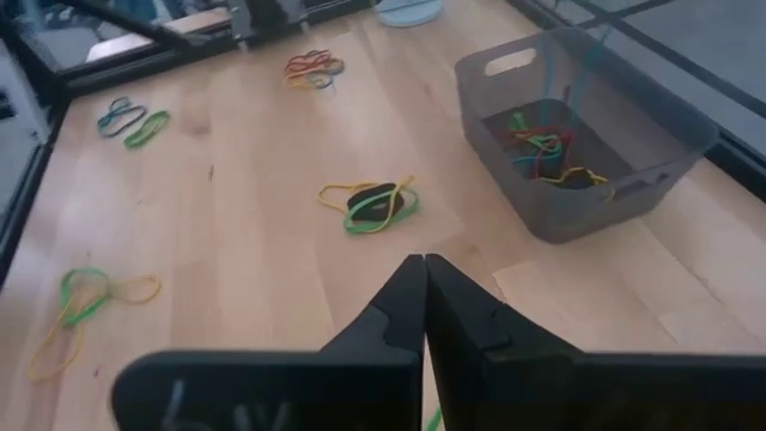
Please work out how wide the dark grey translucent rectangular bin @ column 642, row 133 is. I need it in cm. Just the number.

15.8

